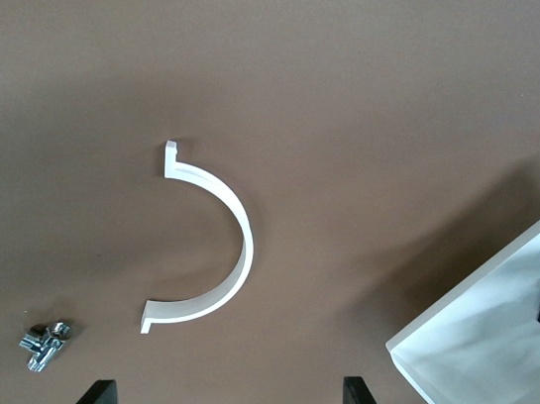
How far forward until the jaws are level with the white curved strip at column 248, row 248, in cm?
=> 20.1 cm
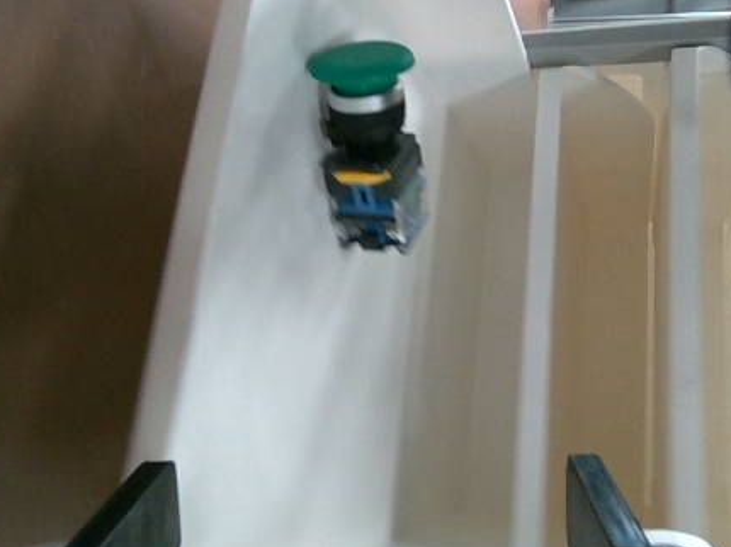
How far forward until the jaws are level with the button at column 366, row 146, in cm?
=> 10.2 cm
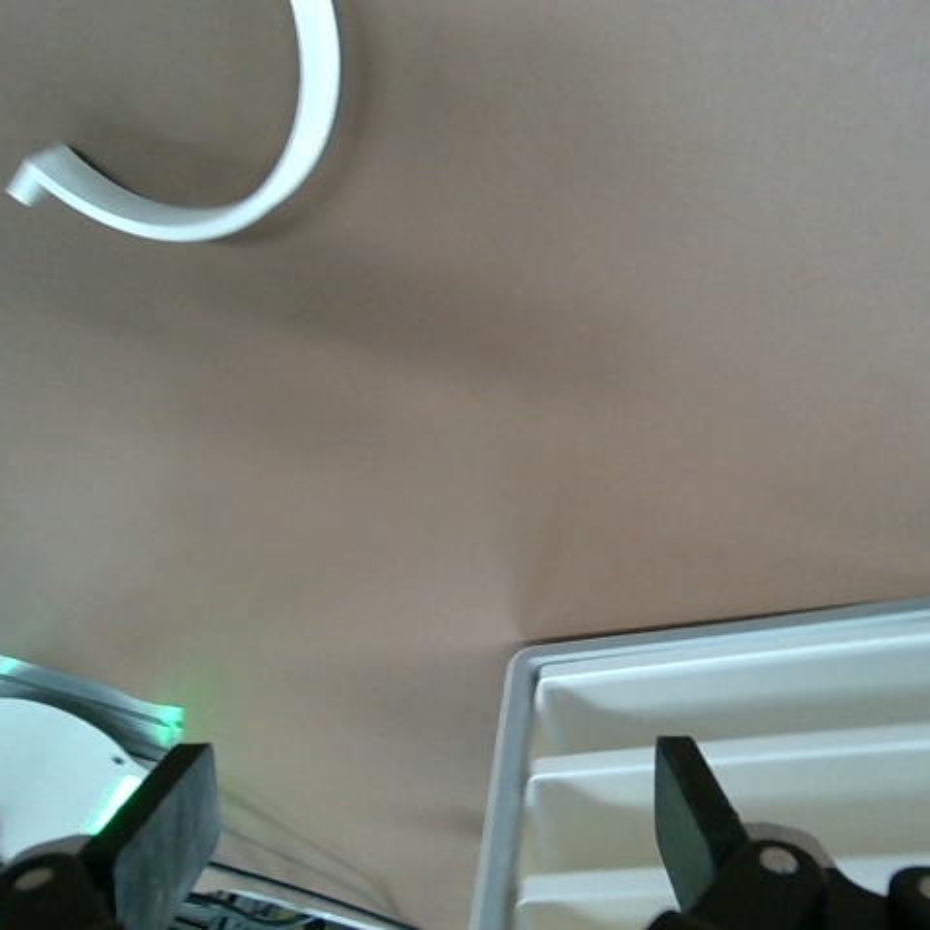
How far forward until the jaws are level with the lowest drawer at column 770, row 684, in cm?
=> 26.4 cm
